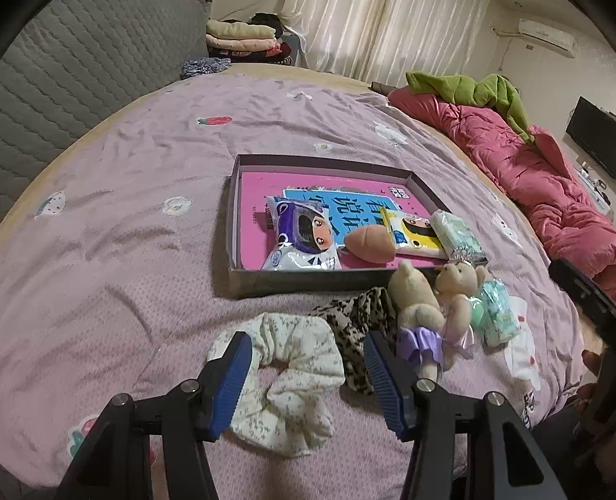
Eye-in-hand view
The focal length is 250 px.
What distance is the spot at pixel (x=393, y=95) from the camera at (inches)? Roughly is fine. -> It's about 38 in away.
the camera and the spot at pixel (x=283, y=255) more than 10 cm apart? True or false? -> true
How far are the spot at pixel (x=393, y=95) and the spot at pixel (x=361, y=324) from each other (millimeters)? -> approx 1172 mm
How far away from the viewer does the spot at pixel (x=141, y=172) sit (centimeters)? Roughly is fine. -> 30 cm or so.
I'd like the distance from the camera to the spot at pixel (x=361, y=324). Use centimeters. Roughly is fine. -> The spot at pixel (x=361, y=324) sits about 19 cm away.
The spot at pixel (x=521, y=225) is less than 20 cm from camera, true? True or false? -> false
